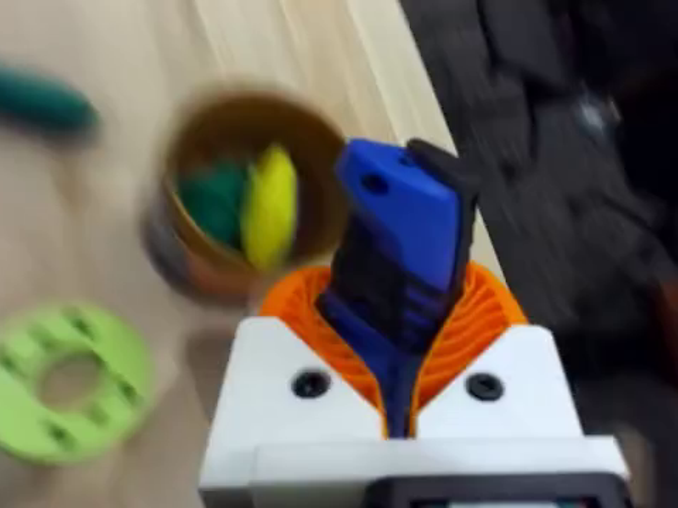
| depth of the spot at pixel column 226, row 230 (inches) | 13.0 |
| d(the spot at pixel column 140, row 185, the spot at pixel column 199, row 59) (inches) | 5.0 |
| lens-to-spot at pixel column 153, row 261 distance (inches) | 15.0 |
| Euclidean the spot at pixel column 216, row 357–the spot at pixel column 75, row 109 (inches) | 7.7 |
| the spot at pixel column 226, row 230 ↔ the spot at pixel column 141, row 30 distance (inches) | 8.1 |
